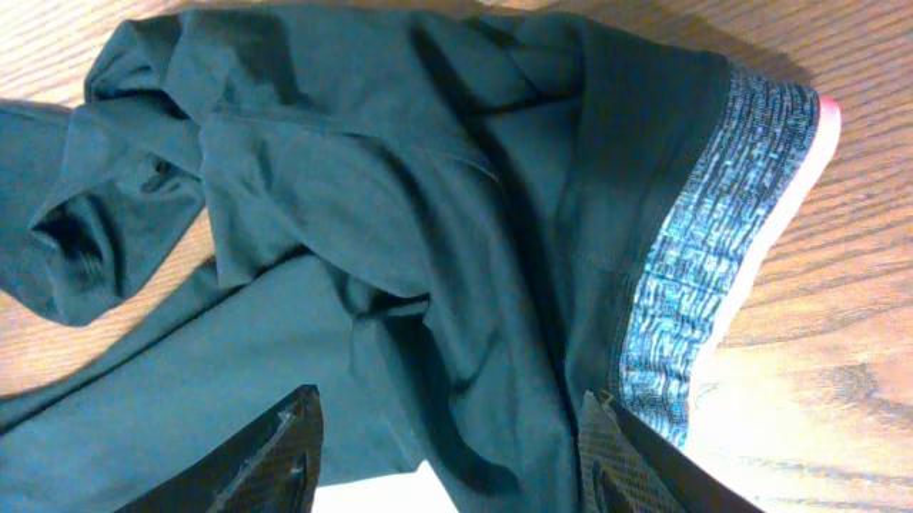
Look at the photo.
the black cloth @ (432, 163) forward offset from the jaw tips along the approach axis = 125mm
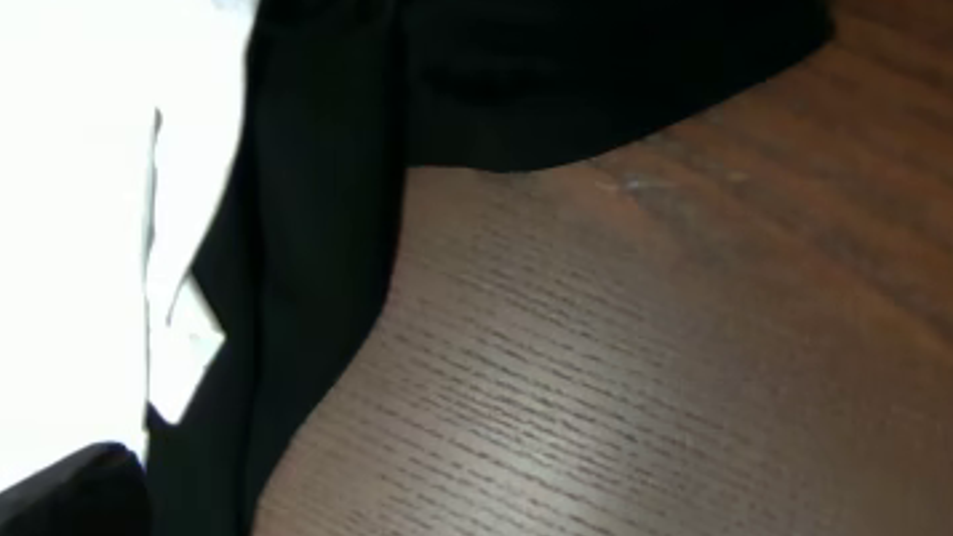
the black garment @ (503, 54) forward offset from the jaw tips along the approach axis = 132mm
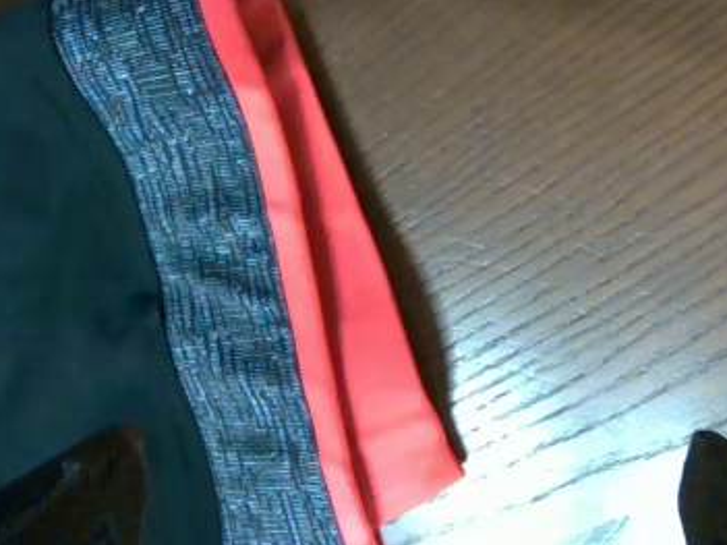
the grey waistband forward offset from the jaw tips along the approach axis = 88mm
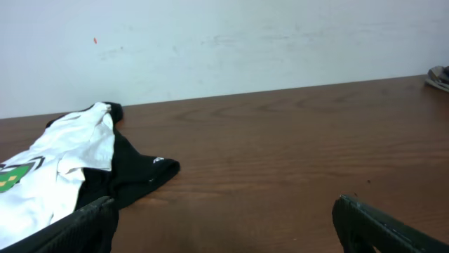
the white T-shirt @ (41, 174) forward offset from the jaw tips along the approach axis = 174mm
